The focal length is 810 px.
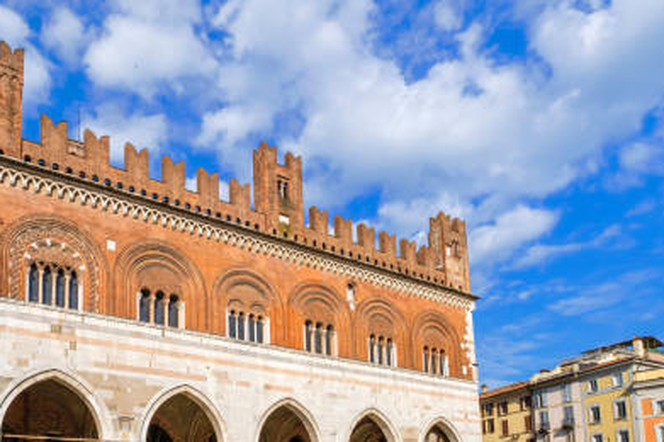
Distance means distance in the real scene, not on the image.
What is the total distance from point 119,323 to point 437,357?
19.1m

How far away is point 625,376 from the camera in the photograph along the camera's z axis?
168ft

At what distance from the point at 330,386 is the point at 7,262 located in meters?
14.4

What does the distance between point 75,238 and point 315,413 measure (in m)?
12.0

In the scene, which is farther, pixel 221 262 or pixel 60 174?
pixel 221 262

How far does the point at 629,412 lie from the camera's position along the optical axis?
50121 mm

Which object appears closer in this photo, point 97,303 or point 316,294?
point 97,303

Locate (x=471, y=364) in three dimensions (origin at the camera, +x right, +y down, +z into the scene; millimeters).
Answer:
(7042, 7318, 41976)

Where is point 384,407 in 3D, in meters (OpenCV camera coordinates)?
(2.25, 8.06, 35.32)

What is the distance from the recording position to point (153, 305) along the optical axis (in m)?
28.1

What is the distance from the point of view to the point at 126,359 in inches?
1015

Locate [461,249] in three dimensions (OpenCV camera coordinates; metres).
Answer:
(6.77, 1.49, 43.55)

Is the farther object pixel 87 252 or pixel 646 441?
pixel 646 441

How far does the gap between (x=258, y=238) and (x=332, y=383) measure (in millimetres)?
6622

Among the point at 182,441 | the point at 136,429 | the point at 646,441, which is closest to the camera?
the point at 136,429

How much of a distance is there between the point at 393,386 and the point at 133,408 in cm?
1401

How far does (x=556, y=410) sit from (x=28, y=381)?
4201cm

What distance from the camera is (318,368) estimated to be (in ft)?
107

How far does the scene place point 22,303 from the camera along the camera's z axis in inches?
928

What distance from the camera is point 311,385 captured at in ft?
106

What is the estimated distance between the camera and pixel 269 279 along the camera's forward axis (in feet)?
107

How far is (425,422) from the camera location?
37.3 m

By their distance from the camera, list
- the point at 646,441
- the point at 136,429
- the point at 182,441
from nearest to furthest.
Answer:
the point at 136,429, the point at 182,441, the point at 646,441
